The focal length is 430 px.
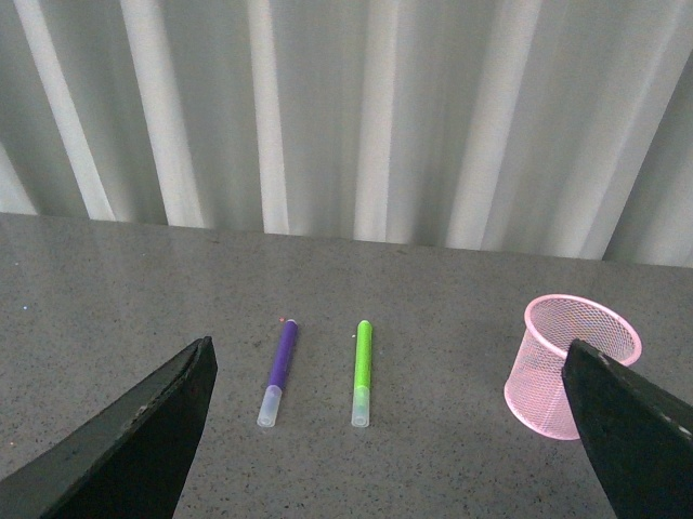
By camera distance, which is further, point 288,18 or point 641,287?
point 641,287

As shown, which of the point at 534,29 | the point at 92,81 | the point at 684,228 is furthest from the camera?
the point at 684,228

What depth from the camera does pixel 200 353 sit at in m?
0.09

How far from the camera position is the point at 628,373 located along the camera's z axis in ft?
0.28

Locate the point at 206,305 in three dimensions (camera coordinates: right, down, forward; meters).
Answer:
(-0.171, 0.048, 0.525)

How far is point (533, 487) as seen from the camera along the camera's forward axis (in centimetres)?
33.9

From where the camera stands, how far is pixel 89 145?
0.62 meters

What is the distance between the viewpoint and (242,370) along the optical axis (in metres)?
0.44

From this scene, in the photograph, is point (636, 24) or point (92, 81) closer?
point (636, 24)

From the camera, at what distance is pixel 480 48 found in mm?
537

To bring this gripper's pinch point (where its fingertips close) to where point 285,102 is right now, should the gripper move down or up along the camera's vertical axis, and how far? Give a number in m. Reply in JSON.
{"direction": "up", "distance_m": 0.236}

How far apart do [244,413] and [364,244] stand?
1.145 feet

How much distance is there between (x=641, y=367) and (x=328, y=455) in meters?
0.35

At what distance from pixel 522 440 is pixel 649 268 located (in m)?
0.43

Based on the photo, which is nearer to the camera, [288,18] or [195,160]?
[288,18]

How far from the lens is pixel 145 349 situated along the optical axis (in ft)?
1.49

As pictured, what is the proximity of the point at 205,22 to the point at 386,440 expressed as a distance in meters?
0.55

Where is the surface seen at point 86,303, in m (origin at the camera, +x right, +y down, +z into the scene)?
(-0.315, 0.045, 0.518)

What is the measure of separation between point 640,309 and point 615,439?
57.7 centimetres

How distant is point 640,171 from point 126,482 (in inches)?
28.75

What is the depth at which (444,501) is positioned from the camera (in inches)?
12.86

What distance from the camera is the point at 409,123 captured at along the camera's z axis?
57.0 centimetres

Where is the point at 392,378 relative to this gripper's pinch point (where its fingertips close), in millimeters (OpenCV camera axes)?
(37, 92, 331)

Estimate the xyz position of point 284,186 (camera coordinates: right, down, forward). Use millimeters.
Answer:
(-91, -116, 630)

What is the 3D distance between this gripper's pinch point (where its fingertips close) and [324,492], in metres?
0.28

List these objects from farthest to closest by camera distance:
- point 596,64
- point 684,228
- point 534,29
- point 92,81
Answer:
point 684,228
point 92,81
point 596,64
point 534,29

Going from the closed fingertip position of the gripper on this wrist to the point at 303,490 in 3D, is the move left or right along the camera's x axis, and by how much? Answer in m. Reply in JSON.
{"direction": "left", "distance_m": 0.042}
